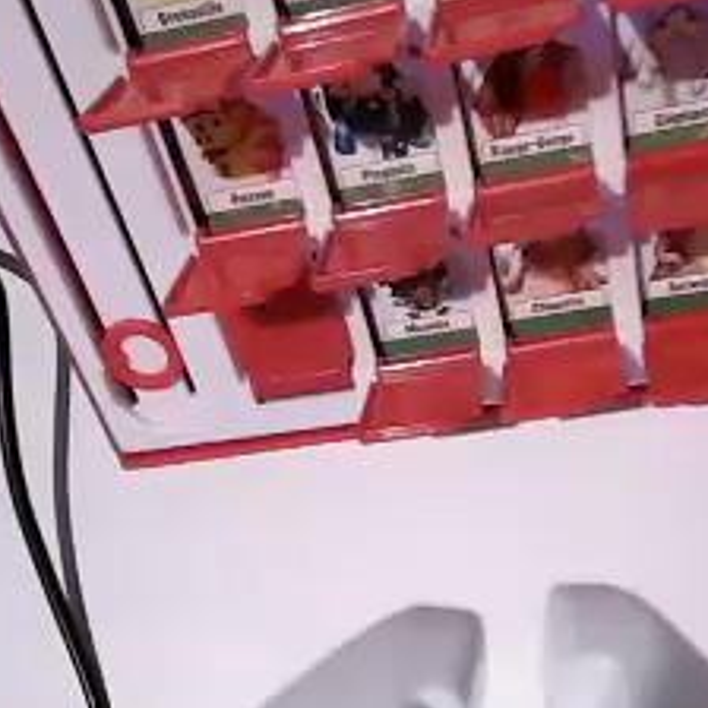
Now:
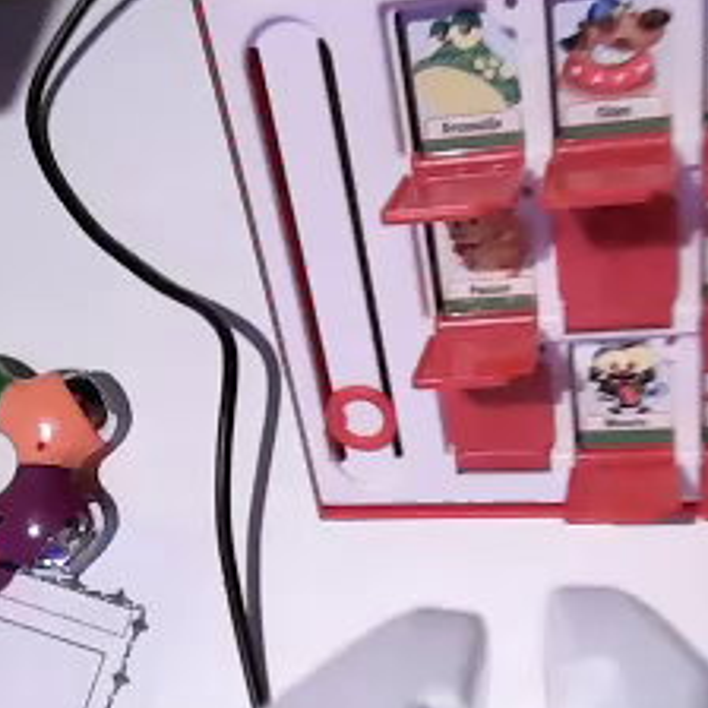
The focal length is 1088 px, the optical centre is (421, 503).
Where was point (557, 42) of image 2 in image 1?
out of view
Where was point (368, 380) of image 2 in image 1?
[140, 312]
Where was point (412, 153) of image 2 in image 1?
[126, 50]
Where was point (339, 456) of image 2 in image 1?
[129, 399]
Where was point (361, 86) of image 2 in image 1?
out of view
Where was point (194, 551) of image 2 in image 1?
out of view
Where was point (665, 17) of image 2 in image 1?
out of view
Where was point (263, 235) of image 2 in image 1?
out of view
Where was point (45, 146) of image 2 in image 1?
out of view
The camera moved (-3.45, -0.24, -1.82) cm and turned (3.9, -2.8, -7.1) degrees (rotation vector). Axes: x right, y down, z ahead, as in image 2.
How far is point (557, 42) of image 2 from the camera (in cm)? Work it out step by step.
Match in image 1: out of view, so can't triangulate
Estimated depth ≈ 22.8 cm
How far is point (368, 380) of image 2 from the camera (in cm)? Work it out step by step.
Match in image 1: (140, 312)
Lens distortion: small
Corrected for the turn = (140, 312) rotated by (-3.9, 2.8, 7.1) degrees = (219, 360)
Disparity in x = 219 - 368 = -149 px
Pixels from centre = 219 - 421 = -202 px
Depth = (focal length * move right - pixels from centre * move ahead) / disparity = (1088 * (-3.45) - (-202) * (-1.82)) / (-149) = (-3753.6 - 367.64) / (-149) = -4121.24 / (-149) = 27.7 cm
